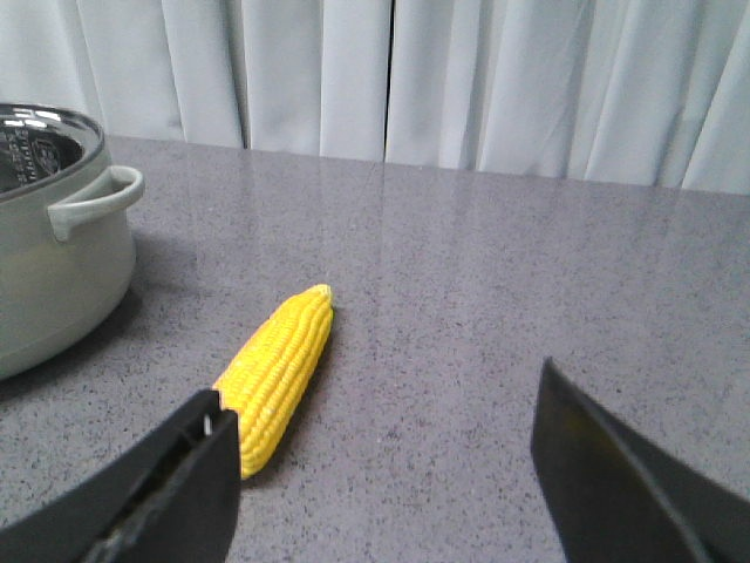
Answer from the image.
Which way, left or right, should you tell someone standing behind the camera and facing the same way to turn so the pot located at (66, 241) is straight ahead? Format: JSON
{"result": "left"}
Quick one, camera's view: which side of the corn is farther from the gripper, left or right? Format: JSON
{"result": "left"}
If the corn were pushed sideways toward the image's middle, would it go right or left? Format: JSON
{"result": "right"}
